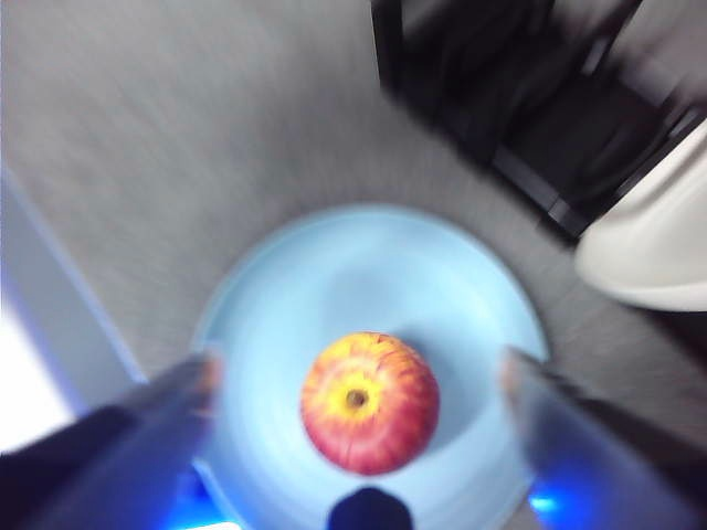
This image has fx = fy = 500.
In this photo, of pixel 189,427 and pixel 32,379, the more distant one is pixel 32,379.
Pixel 249,382 appears at a camera distance of 306 mm.
The distance between the lens and pixel 446,204 is 338 mm.
Measured in 3D, the distance from pixel 446,204 to pixel 32,379 is 302 mm.
Looking at pixel 635,278 and pixel 233,142, what sits nearer the lens is pixel 635,278.
The segment joining pixel 233,142 and pixel 217,420 has a length of 197 mm.
